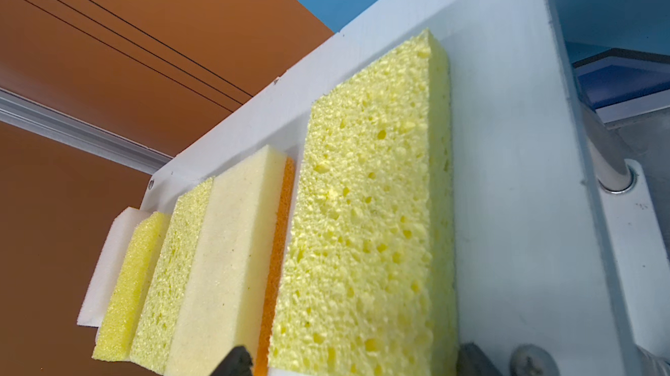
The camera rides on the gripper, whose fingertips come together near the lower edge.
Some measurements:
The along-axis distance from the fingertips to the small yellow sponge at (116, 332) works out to 0.133 m.
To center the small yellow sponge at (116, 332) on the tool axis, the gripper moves 0.192 m to the left and 0.152 m down.
